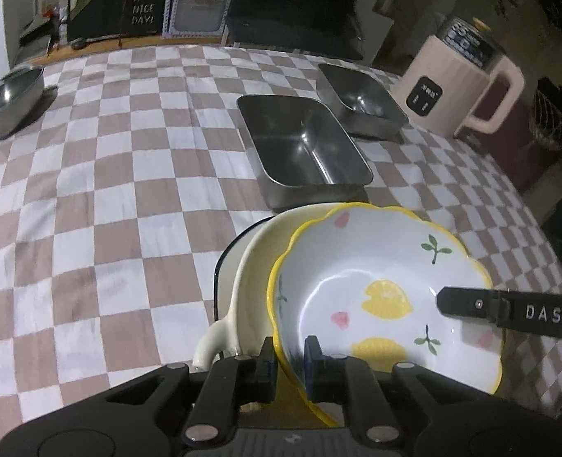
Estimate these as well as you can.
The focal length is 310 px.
- What depth does the camera see pixel (74, 127) at? A rough figure will do. Answer in a sentence.
- Pixel (74, 127) sits 11 inches from the camera.
- What depth does the camera see pixel (417, 318) at? A rough figure will do. Answer in a sentence.
- Pixel (417, 318) sits 7 inches from the camera.
- What depth does the camera see pixel (408, 260) at? A rough figure will do. Answer in a sentence.
- Pixel (408, 260) sits 8 inches from the camera.
